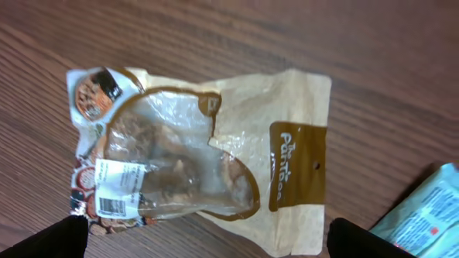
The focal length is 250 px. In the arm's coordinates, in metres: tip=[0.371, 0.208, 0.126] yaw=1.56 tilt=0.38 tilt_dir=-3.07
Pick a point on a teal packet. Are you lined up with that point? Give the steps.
Teal packet: at (418, 227)
Where the gripper would land: (213, 174)
Offset right in the image ~ 0.163 m
Offset up in the image ~ -0.040 m
Image right, in the arm's axes = (cos(yaw), sin(yaw)) = (cos(1.56), sin(1.56)) = (0.011, 1.000)
Image up, in the arm's axes = (-sin(yaw), cos(yaw)) = (-1.000, 0.011)
Move = offset right * image right + offset up * image up = 0.163 * (0.011, 1.000) + (-0.040) * (-1.000, 0.011) = (0.042, 0.163) m
New position = tip + move = (0.371, 0.208) + (0.042, 0.163) = (0.413, 0.371) m
Length of the move = sqrt(0.042**2 + 0.163**2) = 0.168 m
Lined up (within 0.02 m)? 0.168 >= 0.02, so no
